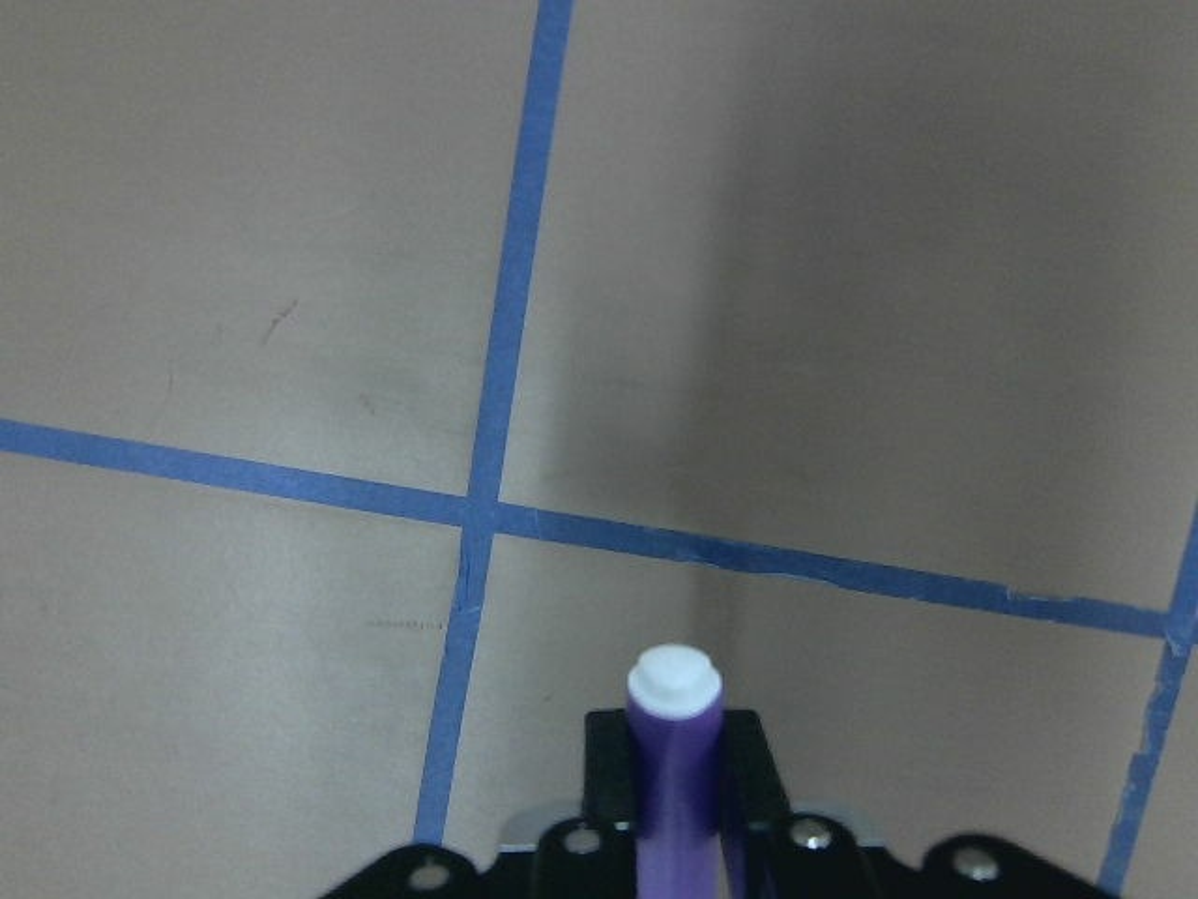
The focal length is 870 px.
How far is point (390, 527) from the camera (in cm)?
27.8
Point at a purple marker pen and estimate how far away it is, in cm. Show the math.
Location: (676, 688)
Edge pixels: (637, 771), (717, 771)
Apparent span = 717 − 637 = 80 px
Physical span ≈ 1.3 cm
Distance = focal length × physical span / apparent span = 870 × 1.3 / 80 = 14.1 cm
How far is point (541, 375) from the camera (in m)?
0.273
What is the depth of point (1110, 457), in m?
0.284
